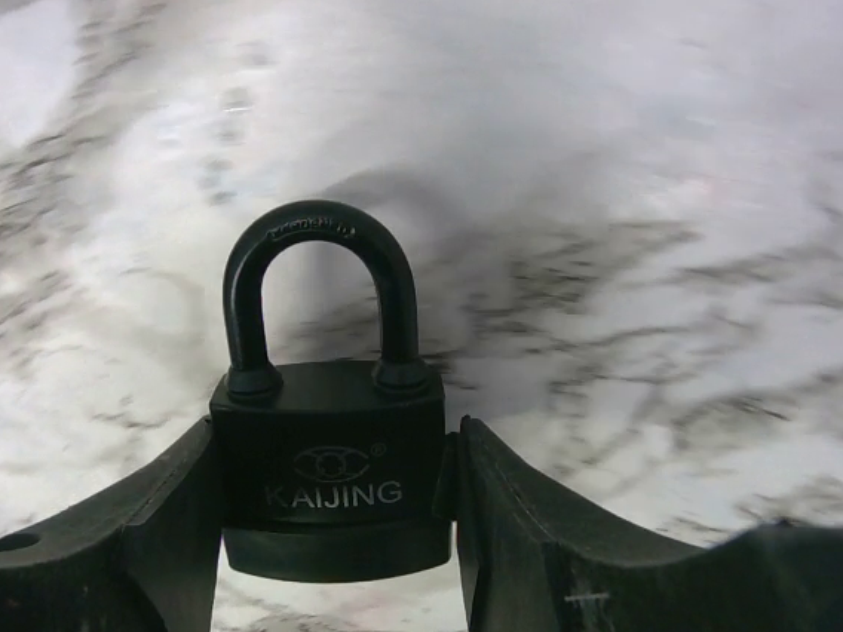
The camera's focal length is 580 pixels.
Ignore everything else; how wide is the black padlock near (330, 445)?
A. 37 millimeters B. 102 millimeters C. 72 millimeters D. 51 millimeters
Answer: D
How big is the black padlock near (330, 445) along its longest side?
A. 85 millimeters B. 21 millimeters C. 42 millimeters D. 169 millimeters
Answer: A
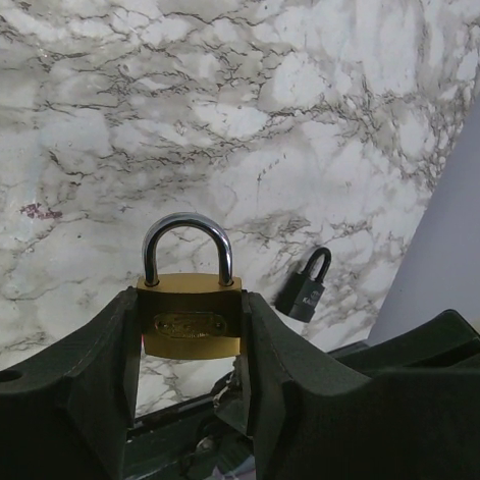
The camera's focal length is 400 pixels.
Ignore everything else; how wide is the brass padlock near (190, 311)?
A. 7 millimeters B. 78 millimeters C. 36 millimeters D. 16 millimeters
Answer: C
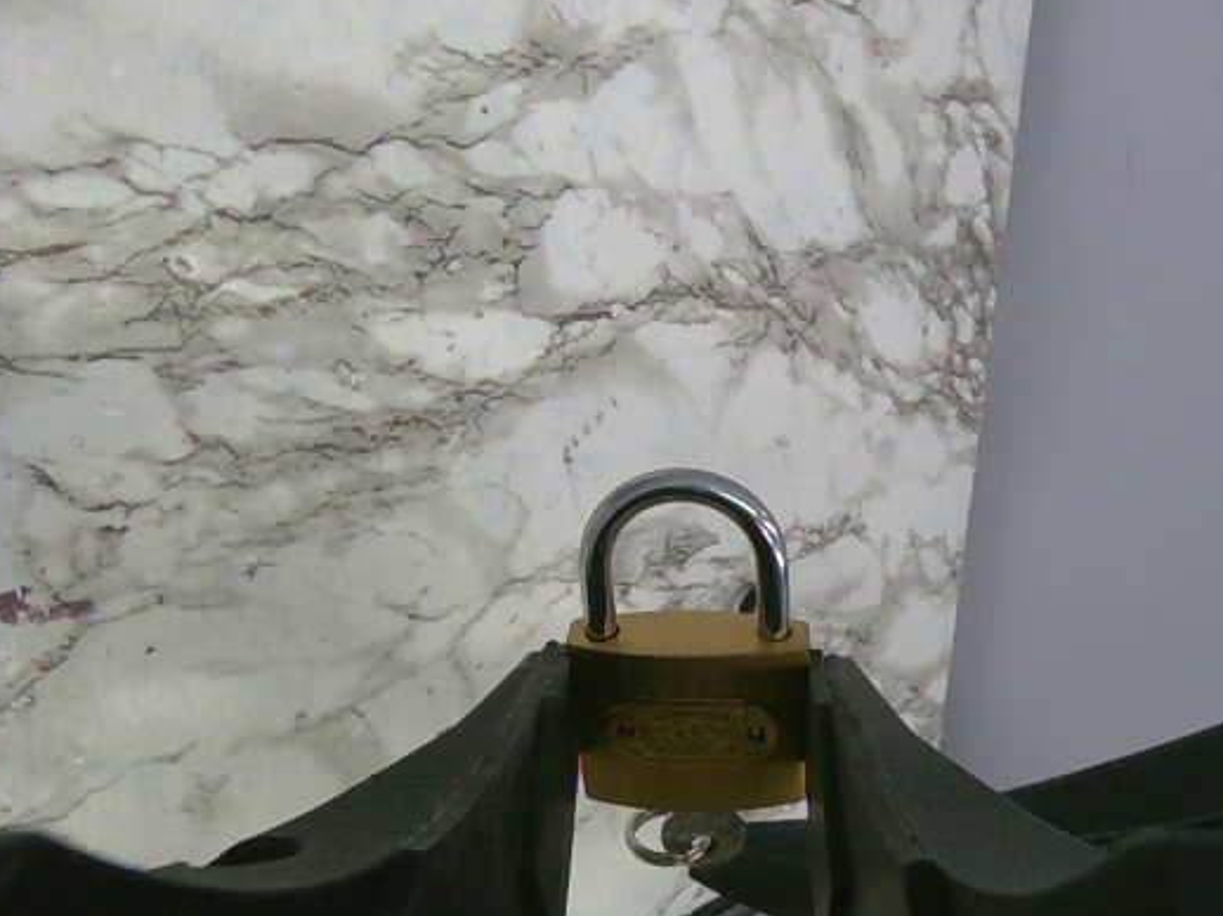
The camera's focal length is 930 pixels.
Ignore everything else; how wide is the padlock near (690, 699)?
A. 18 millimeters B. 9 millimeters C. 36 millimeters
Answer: C
